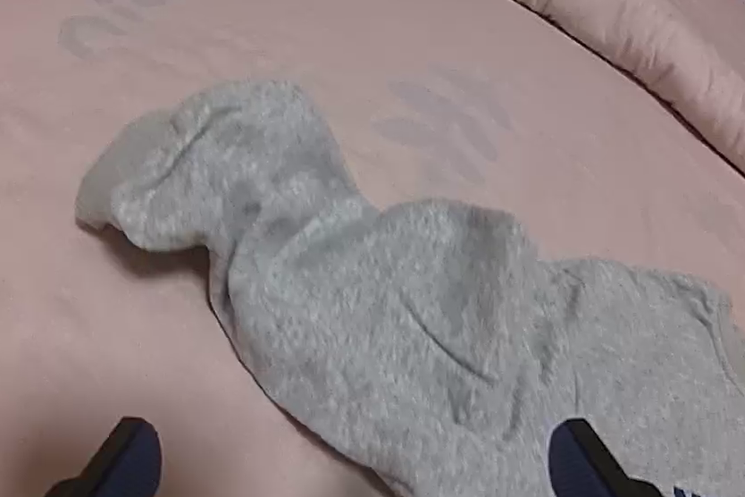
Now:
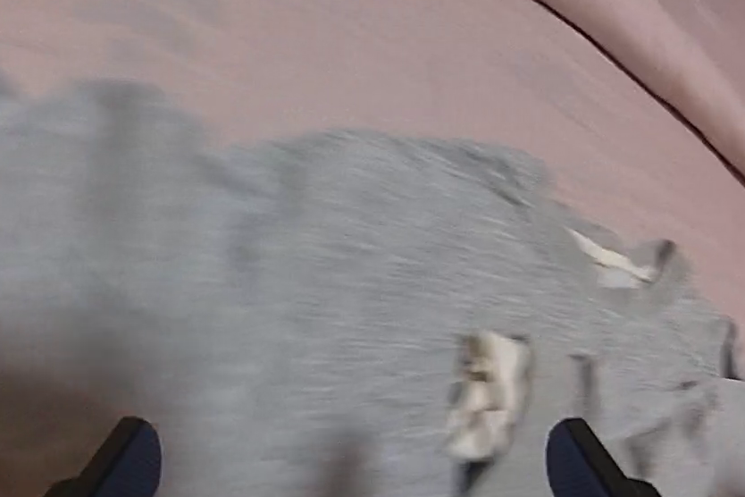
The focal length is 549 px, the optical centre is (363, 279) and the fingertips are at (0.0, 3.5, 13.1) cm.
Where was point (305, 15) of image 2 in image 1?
[554, 158]
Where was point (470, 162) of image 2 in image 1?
[677, 290]
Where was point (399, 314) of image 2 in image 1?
[635, 401]
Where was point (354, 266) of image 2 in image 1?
[607, 364]
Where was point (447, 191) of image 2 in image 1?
[662, 312]
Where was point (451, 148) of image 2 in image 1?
[665, 279]
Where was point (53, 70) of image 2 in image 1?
[382, 179]
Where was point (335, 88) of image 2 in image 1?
[585, 223]
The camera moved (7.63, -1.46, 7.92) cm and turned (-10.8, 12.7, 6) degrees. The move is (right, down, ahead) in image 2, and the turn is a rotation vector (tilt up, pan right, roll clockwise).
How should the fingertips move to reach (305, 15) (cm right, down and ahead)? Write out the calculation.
Match in image 1: (554, 158)
Lens distortion: too large to triangulate
Estimated depth ≈ 29.3 cm
Right of the camera ≈ -3.4 cm
Down from the camera ≈ -15.4 cm
From the fingertips = (right, down, depth) - fingertips = (-3.4, -15.4, 29.3) - (0.0, 3.5, 13.1) = (-3.4, -18.9, 16.2) cm
Between the fingers? no
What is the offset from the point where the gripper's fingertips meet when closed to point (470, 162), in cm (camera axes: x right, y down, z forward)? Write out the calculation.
Match in image 1: (677, 290)
Lens distortion: too large to triangulate
Estimated depth ≈ 28.2 cm
Right of the camera ≈ 5.7 cm
Down from the camera ≈ -6.2 cm
From the fingertips = (right, down, depth) - fingertips = (5.7, -6.2, 28.2) - (0.0, 3.5, 13.1) = (5.7, -9.7, 15.1) cm
Between the fingers? no
